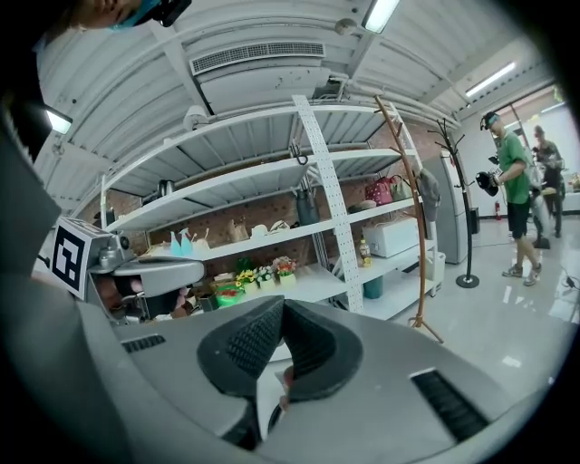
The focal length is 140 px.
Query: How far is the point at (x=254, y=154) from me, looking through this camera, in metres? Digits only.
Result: 1.282
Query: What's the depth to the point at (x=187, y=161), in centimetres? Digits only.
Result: 100.6
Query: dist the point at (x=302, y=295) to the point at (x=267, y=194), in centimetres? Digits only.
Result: 98.1
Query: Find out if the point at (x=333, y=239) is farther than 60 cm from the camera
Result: yes
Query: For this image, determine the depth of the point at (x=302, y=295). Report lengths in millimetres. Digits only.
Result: 830
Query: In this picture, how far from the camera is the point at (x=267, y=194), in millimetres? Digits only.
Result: 1336
